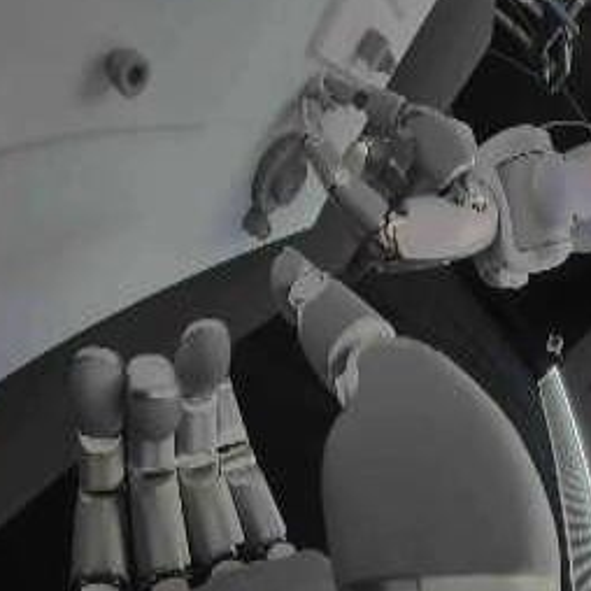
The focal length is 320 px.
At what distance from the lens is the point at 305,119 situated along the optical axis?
0.749 ft

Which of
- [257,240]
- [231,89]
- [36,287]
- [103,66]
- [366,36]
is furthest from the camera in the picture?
[257,240]

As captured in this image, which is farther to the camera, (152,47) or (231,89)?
(231,89)

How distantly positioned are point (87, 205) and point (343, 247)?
571 mm

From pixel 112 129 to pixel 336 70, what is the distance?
185mm

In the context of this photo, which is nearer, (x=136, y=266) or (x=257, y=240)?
(x=136, y=266)

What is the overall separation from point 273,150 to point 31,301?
0.18 metres

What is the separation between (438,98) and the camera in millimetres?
533

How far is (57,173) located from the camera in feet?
0.35

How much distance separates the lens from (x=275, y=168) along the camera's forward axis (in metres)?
0.24

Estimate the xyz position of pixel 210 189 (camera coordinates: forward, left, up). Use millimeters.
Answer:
(207, 56, 59)

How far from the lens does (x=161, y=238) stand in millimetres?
193

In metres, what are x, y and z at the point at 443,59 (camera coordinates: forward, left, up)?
(0.420, -0.223, 0.303)

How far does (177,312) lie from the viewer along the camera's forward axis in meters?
0.28

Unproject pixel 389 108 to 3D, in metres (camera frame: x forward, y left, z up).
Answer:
(0.211, -0.066, 0.110)

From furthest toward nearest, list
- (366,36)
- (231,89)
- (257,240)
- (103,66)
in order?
(257,240), (366,36), (231,89), (103,66)

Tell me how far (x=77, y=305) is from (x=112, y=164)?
7.4cm

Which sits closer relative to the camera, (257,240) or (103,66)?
(103,66)

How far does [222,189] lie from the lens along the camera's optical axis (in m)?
0.22

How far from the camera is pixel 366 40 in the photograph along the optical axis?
0.22 metres

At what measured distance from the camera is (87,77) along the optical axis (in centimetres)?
9.2

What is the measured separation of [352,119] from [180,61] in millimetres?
233

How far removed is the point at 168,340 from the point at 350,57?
0.829 ft
